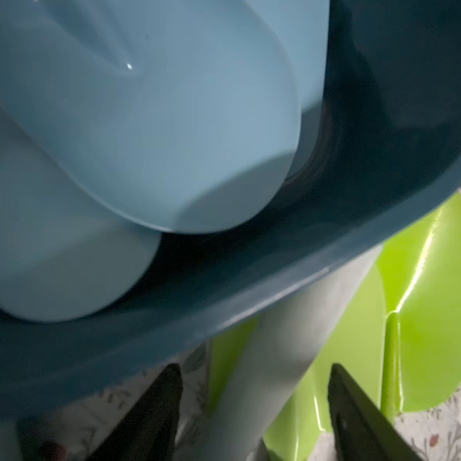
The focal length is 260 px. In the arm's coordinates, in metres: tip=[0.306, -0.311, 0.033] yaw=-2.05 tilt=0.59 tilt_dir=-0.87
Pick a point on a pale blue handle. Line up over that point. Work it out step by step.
Pale blue handle: at (277, 335)
Going straight down, the gripper lands at: (253, 376)
Gap right in the picture ≈ 0.006 m
Gap up in the picture ≈ 0.018 m
Picture right, in the arm's axes = (cos(yaw), sin(yaw)) = (cos(-2.05), sin(-2.05)) = (-0.461, -0.887)
Picture up, in the arm's axes = (-sin(yaw), cos(yaw)) = (0.887, -0.461)
Move = gap right × picture right + gap up × picture up = 0.006 × (-0.461, -0.887) + 0.018 × (0.887, -0.461) = (0.013, -0.014) m
New position = tip + move = (0.306, -0.311) + (0.013, -0.014) = (0.319, -0.325) m
Length of the move = √(0.013² + (-0.014)²) = 0.019 m
Lined up before the move (within 0.02 m)? 0.019 < 0.02, so yes
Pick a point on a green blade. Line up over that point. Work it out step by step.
Green blade: at (430, 299)
Going straight down, the gripper lands at: (253, 376)
Gap right in the picture ≈ 0.089 m
Gap up in the picture ≈ 0.022 m
Picture right, in the arm's axes = (cos(yaw), sin(yaw)) = (cos(-2.05), sin(-2.05)) = (-0.461, -0.887)
Picture up, in the arm's axes = (-sin(yaw), cos(yaw)) = (0.887, -0.461)
Move = gap right × picture right + gap up × picture up = 0.089 × (-0.461, -0.887) + 0.022 × (0.887, -0.461) = (-0.022, -0.089) m
New position = tip + move = (0.306, -0.311) + (-0.022, -0.089) = (0.284, -0.400) m
Length of the move = √((-0.022)² + (-0.089)²) = 0.092 m
Lined up before the move (within 0.02 m)? 0.092 ≥ 0.02, so no
